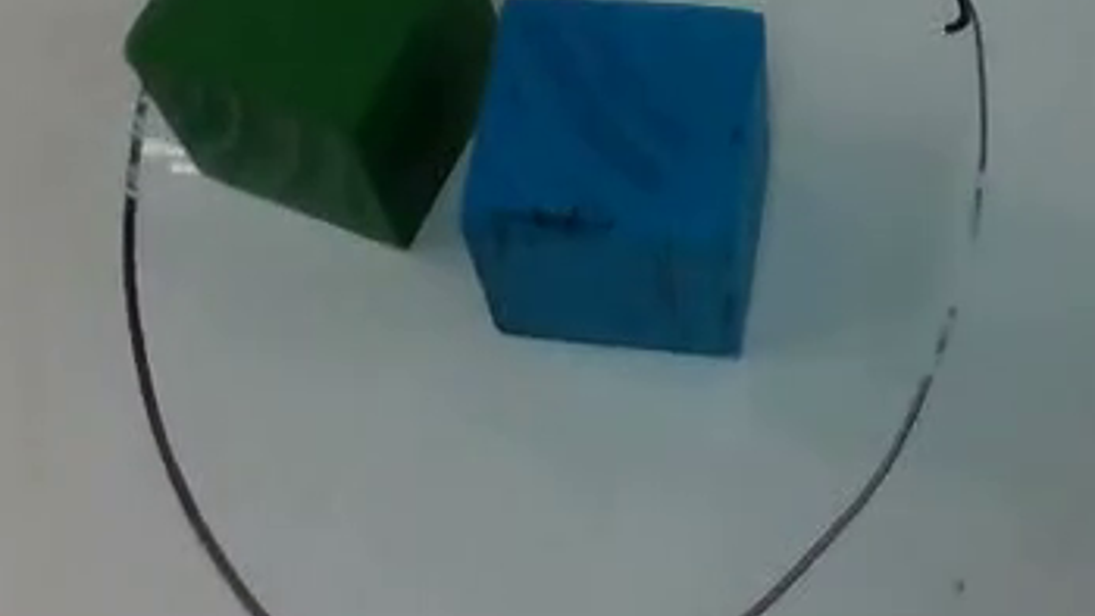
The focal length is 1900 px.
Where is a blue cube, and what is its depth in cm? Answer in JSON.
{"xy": [614, 182], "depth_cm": 32.7}
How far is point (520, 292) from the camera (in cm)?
35.1
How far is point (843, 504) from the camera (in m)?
0.354
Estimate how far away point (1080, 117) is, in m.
0.387
